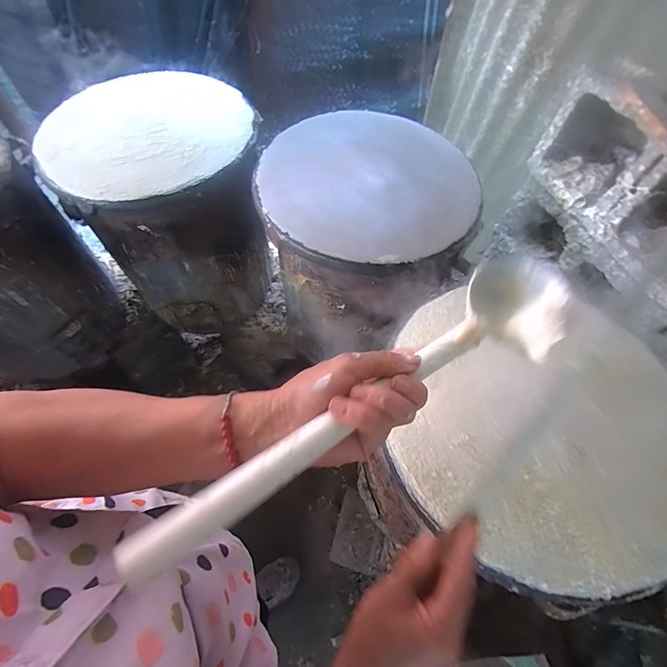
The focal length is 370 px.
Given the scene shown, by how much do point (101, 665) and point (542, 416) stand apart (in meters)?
0.45

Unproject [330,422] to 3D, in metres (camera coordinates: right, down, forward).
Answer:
(-0.002, 0.056, 0.236)

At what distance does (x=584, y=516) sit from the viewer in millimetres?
395

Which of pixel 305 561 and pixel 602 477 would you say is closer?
pixel 602 477

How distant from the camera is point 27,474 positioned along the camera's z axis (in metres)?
0.24

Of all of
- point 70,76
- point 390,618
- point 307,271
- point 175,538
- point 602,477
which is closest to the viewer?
point 175,538

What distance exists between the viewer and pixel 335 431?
23.6 cm

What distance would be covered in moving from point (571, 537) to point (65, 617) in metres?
0.44

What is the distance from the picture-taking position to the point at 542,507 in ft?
1.31

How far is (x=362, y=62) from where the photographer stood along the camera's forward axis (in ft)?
4.57

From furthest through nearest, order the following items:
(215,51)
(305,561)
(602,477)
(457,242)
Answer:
(215,51) > (305,561) > (457,242) > (602,477)

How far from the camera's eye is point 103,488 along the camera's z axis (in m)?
0.26

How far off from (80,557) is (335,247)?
455 mm

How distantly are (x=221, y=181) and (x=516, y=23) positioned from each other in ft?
2.18

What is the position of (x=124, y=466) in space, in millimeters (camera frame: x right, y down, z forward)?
(-139, 89, 250)

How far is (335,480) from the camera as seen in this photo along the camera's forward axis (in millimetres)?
1158

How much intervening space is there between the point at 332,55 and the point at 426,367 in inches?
60.08

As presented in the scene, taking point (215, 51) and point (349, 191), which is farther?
point (215, 51)

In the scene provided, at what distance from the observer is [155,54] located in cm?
156.7

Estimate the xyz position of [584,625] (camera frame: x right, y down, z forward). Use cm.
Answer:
(65.2, 75.6, 97.1)

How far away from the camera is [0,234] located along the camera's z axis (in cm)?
64.7

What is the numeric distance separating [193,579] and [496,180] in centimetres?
110.8

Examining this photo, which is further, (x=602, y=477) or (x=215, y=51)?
(x=215, y=51)
